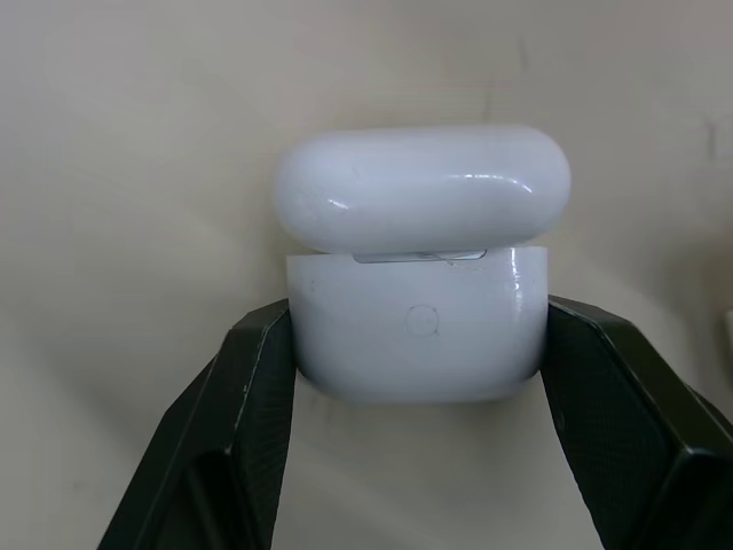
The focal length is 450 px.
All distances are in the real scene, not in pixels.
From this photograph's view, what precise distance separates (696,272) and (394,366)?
0.074m

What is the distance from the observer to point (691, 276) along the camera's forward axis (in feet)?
0.331

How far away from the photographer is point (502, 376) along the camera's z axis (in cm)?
8.2

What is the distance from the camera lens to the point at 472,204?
73 mm

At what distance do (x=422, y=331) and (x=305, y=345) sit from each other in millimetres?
22

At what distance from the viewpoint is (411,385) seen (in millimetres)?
82

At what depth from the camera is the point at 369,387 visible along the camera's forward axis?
0.271 feet

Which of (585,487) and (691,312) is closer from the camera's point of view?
(585,487)

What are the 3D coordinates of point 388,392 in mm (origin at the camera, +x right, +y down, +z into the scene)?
(4, 21, 83)

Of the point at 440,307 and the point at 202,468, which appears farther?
the point at 440,307

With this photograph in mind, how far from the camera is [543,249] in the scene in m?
0.083

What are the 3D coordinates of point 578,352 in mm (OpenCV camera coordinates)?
(36, 13, 76)

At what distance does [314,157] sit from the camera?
7.3cm

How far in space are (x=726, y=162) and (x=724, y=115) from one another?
11 mm

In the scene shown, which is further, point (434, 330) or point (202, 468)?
point (434, 330)

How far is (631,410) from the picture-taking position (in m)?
0.063

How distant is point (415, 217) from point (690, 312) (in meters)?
0.073

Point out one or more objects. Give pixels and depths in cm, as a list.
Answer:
- white case (418, 298): 8.1 cm
